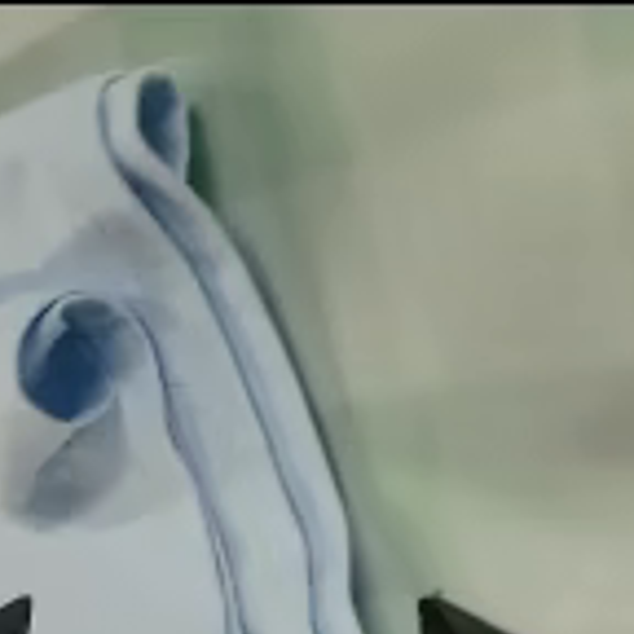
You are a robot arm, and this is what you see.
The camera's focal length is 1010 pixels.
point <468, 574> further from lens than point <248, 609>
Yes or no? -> No.
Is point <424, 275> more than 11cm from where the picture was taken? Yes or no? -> Yes.
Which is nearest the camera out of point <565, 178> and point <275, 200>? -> Point <565, 178>.
